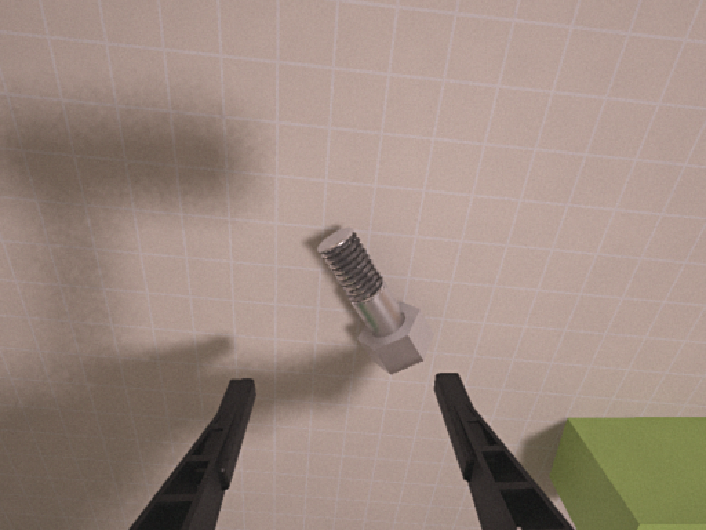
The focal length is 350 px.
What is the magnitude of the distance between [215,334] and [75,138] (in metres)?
0.09

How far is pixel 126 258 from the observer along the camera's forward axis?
0.480ft

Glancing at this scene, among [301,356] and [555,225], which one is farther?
[301,356]

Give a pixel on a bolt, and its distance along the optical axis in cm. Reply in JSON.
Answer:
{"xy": [377, 305], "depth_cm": 13.1}

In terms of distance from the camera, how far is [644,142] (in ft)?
0.41

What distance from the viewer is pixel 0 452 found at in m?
0.20

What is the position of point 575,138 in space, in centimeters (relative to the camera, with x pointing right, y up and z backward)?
(7.9, 4.5, -12.5)

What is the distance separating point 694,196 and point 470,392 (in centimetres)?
12.1

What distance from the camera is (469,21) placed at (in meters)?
0.11

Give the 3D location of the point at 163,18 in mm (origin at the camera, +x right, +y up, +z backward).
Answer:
(-60, 79, -112)

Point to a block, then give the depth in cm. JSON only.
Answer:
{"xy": [633, 472], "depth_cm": 15.3}

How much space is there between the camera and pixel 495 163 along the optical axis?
129 millimetres

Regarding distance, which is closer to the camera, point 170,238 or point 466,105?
point 466,105

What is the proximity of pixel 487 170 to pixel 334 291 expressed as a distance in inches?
3.05

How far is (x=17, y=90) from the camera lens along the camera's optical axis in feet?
0.40

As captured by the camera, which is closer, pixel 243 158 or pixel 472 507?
pixel 243 158

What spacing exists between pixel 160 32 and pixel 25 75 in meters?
0.05

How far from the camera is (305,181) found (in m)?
0.13

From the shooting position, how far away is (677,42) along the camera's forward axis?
0.11m
